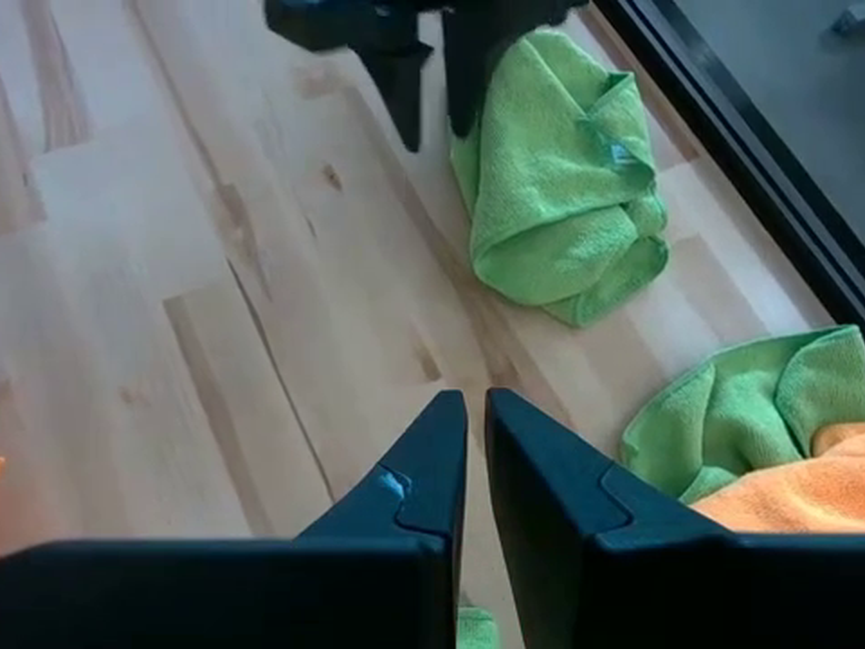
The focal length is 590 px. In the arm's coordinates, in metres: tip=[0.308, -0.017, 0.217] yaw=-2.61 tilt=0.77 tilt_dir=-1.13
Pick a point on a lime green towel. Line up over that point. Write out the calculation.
Lime green towel: pixel (570, 181)
Spot straight below the gripper: (413, 519)
Gap right in the picture ≈ 0.092 m
Gap up in the picture ≈ 0.199 m
Picture right, in the arm's axes = (cos(yaw), sin(yaw)) = (cos(-2.61), sin(-2.61)) = (-0.862, -0.507)
Picture up, in the arm's axes = (-sin(yaw), cos(yaw)) = (0.507, -0.862)
Move = gap right * picture right + gap up * picture up = 0.092 * (-0.862, -0.507) + 0.199 * (0.507, -0.862) = (0.022, -0.218) m
New position = tip + move = (0.308, -0.017) + (0.022, -0.218) = (0.330, -0.235) m
Distance to move = sqrt(0.022^2 + (-0.218)^2) = 0.219 m
Lined up already (within 0.02 m)? 0.219 >= 0.02, so no
